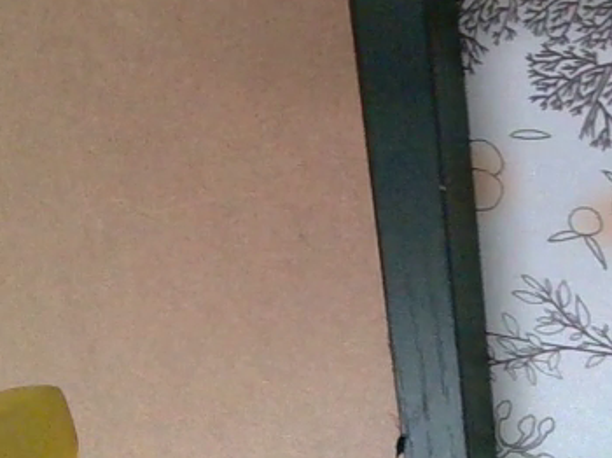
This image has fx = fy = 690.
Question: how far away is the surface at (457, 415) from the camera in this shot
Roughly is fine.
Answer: About 6 inches

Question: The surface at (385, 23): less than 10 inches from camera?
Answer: Yes

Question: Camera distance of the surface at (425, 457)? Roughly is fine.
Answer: About 6 inches

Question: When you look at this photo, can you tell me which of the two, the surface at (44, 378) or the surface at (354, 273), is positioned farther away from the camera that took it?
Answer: The surface at (44, 378)

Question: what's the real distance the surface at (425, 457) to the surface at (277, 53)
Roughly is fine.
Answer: About 4 inches

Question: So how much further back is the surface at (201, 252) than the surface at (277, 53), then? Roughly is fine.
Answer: About 1 inch

